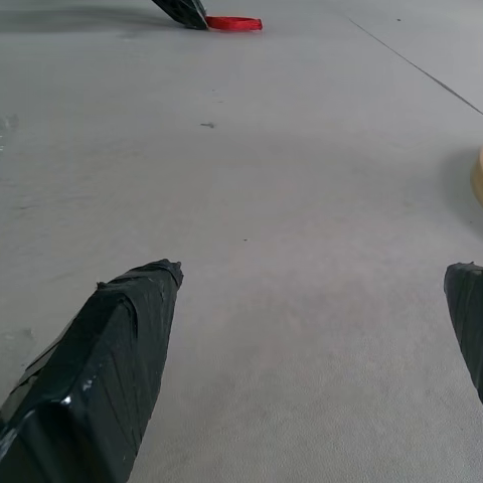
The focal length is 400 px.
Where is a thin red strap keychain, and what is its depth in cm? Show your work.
Position in the image: (232, 24)
Edges: (206, 22), (261, 25)
Apparent size = sqrt((261 - 206)^2 + (25 - 22)^2) = 55 px
Actual size ≈ 5.4 cm
Distance from the camera = focal length * actual size / apparent size = 400 * 5.4 / 55 = 39.3 cm
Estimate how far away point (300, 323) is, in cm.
14.6
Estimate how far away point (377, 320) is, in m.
0.150
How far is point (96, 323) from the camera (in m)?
0.064
